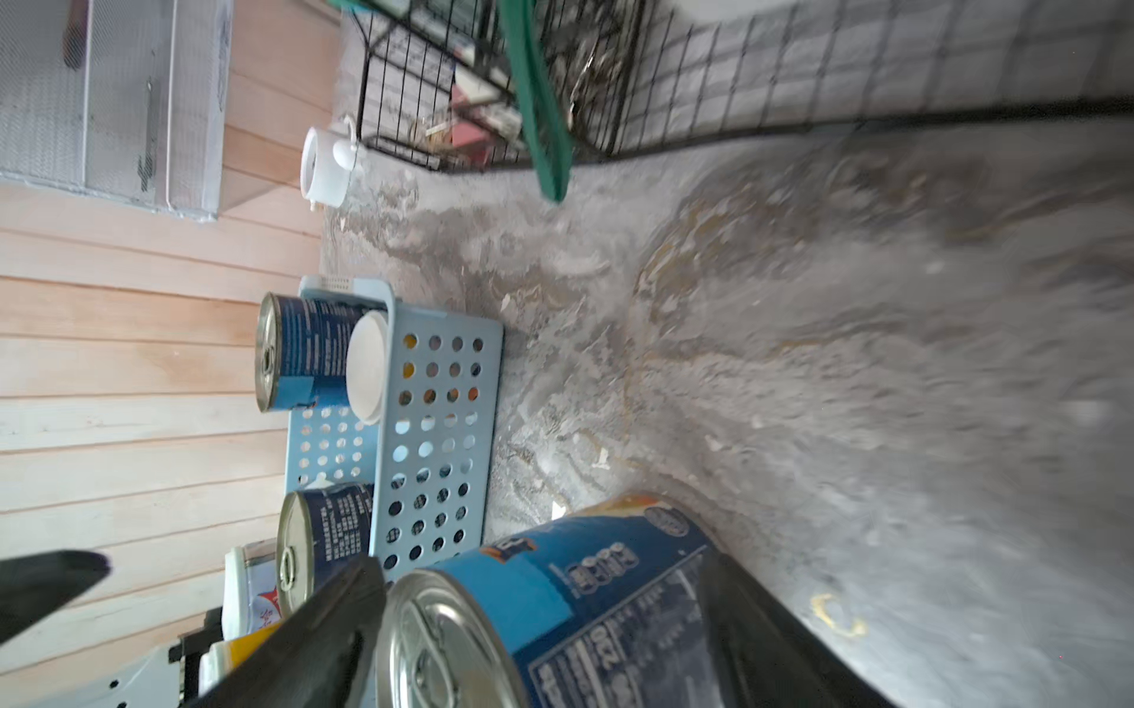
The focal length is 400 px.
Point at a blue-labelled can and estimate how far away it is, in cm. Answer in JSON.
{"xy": [305, 328], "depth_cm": 27.6}
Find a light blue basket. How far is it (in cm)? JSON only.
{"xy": [423, 455], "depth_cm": 23.5}
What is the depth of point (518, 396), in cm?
26.1
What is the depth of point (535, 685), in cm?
8.9
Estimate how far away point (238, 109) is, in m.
0.572
